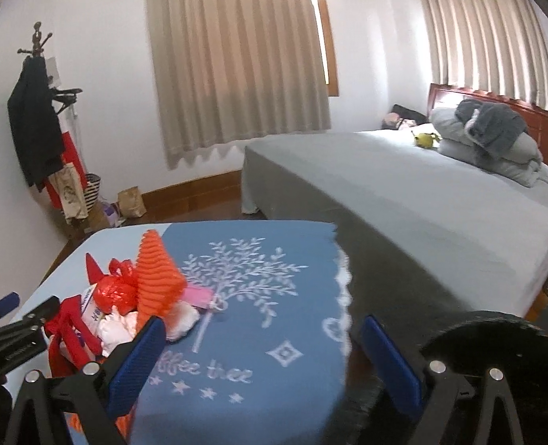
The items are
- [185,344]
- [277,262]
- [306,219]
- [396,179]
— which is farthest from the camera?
[306,219]

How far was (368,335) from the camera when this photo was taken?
3.90 inches

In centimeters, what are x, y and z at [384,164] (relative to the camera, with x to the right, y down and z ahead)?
(46.1, -25.1, 93.1)

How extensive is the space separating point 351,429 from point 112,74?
2408 mm

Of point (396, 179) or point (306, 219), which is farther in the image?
point (306, 219)

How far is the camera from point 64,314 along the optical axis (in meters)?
0.170

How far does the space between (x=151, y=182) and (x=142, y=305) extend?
209.1cm

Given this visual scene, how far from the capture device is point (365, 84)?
2.302 meters

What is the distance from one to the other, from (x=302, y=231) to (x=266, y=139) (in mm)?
1307

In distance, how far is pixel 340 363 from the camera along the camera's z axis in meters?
0.202

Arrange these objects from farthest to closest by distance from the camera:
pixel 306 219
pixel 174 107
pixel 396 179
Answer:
pixel 174 107 → pixel 306 219 → pixel 396 179

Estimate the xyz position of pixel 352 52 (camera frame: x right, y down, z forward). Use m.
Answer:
(0.865, -1.898, 2.096)

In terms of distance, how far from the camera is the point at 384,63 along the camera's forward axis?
2253 millimetres

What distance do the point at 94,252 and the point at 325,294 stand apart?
48.1 cm

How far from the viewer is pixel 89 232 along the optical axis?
4.422 feet

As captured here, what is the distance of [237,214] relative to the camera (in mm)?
1784

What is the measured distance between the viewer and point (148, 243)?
0.268 metres

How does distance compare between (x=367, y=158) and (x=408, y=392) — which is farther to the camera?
(x=367, y=158)

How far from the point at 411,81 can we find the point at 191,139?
2.581 metres

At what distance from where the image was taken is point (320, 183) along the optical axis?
0.830 m

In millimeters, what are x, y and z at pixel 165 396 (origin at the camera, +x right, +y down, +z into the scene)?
(-102, 162, 169)

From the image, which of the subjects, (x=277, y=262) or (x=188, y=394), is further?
(x=277, y=262)

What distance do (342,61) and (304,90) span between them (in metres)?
0.684
